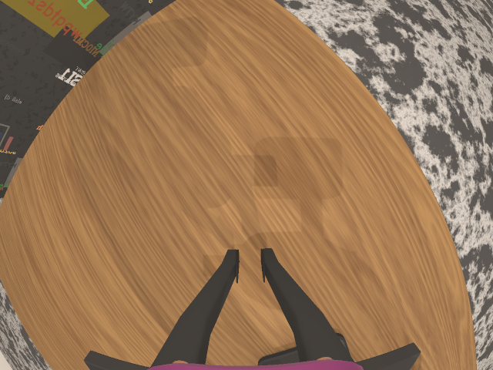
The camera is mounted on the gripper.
[INFO] point (x=311, y=156) horizontal side vs hand: Right
[INFO] left or right from the gripper to point (x=4, y=225): Left
[INFO] shift to point the gripper at point (x=370, y=163): Right: 88mm, up: 61mm
[INFO] Wrist-cam up/down from the tool axis toward point (x=311, y=156): Up
[INFO] point (x=4, y=225) up/down offset (gripper frame): Down: 22mm
